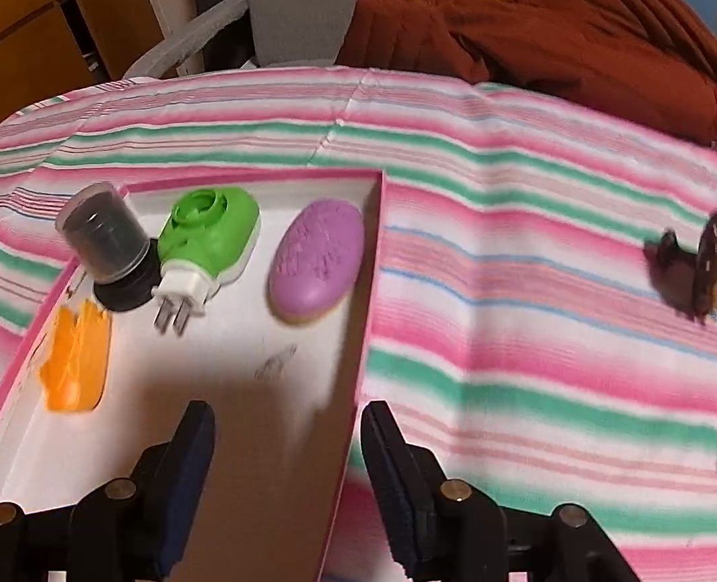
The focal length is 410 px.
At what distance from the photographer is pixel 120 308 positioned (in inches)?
8.49

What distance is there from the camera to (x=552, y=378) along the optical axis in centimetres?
18.0

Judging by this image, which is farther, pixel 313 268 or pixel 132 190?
pixel 132 190

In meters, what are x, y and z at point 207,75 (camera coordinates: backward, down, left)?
(-0.425, -0.264, 0.173)

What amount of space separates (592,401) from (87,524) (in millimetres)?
201

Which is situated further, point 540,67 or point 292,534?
point 540,67

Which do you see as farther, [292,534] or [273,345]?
[273,345]

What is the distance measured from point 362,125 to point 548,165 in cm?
14.9

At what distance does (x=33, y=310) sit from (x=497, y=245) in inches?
12.67

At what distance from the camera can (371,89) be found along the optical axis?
0.352m

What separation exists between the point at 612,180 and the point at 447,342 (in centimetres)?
19.9

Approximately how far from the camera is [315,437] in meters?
0.167

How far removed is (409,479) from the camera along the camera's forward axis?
0.264ft

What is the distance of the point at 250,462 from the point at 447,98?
0.328 metres

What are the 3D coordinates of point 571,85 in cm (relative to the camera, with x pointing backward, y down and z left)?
(-32.2, -19.3, -21.3)

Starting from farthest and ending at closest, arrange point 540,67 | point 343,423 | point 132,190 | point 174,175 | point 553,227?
1. point 540,67
2. point 174,175
3. point 132,190
4. point 553,227
5. point 343,423

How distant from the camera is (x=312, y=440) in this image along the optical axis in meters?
0.167

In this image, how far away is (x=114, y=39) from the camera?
35.90 inches

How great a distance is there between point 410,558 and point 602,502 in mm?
133

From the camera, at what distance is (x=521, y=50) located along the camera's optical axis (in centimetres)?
33.8

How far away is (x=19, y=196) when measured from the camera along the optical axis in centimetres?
32.0

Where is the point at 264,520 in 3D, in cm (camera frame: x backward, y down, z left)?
(-14.7, 9.4, 3.5)

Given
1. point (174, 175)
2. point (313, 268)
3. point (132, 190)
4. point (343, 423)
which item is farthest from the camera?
point (174, 175)
